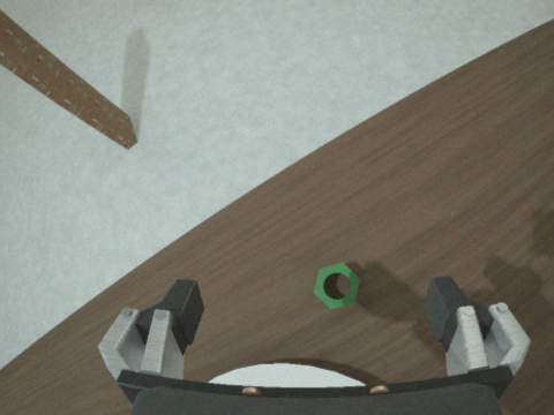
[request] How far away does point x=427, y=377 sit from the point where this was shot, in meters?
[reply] 0.217 meters
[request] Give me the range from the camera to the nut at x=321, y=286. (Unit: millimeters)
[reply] 241 millimeters
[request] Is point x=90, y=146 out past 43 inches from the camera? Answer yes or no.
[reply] yes
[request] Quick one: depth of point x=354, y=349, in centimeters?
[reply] 23.8 centimeters
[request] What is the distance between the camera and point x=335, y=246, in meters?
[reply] 0.262 meters
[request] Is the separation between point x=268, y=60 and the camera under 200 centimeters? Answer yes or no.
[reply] yes
